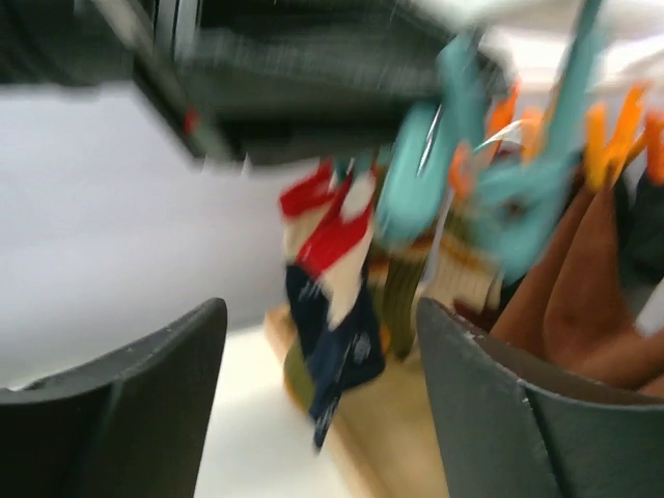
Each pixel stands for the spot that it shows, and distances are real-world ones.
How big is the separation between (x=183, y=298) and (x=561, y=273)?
19.92 inches

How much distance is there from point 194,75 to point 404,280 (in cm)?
37.0

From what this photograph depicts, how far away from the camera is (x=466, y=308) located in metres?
0.40

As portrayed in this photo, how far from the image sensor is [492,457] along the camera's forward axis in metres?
0.08

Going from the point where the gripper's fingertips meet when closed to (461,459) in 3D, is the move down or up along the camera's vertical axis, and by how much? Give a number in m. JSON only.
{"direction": "down", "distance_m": 0.032}

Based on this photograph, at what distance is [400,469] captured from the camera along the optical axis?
0.46m

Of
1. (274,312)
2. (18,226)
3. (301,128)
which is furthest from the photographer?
(274,312)

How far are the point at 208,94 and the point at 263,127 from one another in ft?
0.07

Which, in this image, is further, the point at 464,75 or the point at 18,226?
the point at 18,226

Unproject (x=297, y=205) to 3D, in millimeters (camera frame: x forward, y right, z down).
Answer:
(245, -21, -28)

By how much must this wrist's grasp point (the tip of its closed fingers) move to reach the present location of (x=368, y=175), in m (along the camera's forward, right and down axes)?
(0.057, 0.022, -0.059)

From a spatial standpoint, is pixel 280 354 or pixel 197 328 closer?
pixel 197 328

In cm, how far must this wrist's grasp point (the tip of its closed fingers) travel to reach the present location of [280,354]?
42.4

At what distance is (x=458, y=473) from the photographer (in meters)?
0.10

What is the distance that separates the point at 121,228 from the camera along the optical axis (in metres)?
0.51

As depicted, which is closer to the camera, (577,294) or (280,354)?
(577,294)

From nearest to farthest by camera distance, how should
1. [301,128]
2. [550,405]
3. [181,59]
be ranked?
[550,405] → [181,59] → [301,128]

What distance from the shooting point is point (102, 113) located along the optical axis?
42.8 centimetres

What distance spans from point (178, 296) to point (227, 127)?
1.743 feet

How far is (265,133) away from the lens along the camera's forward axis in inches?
4.81

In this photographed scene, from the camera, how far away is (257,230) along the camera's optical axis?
0.60m

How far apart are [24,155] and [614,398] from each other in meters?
0.53

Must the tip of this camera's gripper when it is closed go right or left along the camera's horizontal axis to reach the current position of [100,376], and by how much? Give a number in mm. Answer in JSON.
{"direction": "left", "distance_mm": 41}

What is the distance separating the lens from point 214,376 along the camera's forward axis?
0.13 m

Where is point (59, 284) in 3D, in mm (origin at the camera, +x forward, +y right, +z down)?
(516, -350, 41)

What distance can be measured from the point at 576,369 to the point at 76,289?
563 millimetres

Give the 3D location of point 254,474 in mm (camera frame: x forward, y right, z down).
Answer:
(441, -84, 243)
